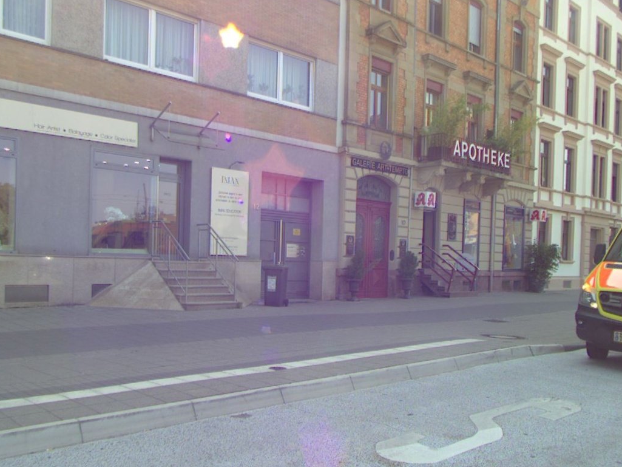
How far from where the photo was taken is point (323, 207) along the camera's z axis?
1866cm

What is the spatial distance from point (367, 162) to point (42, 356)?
14089mm

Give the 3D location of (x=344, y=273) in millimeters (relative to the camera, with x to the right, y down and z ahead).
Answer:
(1032, 1206, 18989)

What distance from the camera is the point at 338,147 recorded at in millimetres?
19006

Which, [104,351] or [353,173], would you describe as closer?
[104,351]

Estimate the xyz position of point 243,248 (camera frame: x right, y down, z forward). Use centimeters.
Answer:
(-184, 38, 1623)

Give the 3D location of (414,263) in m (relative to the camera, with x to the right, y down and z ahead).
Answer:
(3.44, 1.00, 20.73)

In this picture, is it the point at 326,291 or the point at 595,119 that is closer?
the point at 326,291

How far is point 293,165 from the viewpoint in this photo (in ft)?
58.0

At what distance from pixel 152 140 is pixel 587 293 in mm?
9880

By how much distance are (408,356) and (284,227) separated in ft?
36.3

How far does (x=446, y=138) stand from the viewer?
846 inches

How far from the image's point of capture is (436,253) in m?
23.1

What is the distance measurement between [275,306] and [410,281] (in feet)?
24.7

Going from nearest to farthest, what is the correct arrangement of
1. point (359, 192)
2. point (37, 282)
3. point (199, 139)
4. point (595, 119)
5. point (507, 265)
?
point (37, 282) → point (199, 139) → point (359, 192) → point (507, 265) → point (595, 119)

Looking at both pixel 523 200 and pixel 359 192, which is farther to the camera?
pixel 523 200

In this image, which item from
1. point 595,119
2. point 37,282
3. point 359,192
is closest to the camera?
point 37,282

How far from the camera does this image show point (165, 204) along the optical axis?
19562 millimetres

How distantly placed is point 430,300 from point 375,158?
15.5ft

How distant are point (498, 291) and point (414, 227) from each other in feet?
18.6

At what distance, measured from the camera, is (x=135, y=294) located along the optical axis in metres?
13.1

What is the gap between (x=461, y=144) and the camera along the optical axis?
21.8 m

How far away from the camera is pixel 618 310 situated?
28.0 ft
